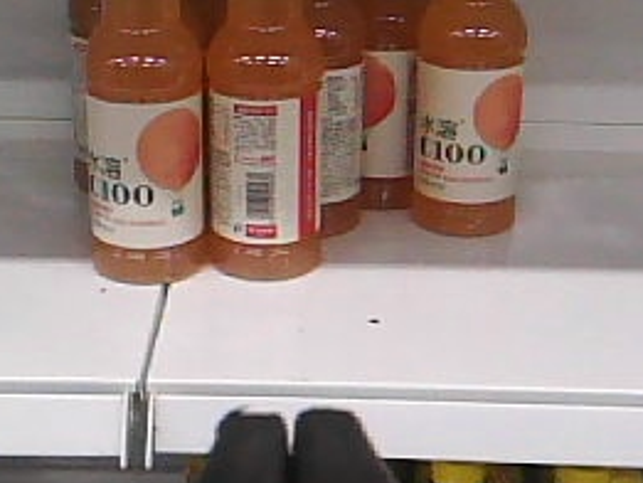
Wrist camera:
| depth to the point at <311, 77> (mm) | 639 |
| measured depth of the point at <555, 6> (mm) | 851 |
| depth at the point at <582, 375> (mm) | 590 |
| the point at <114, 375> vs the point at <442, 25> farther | point at <442, 25> |
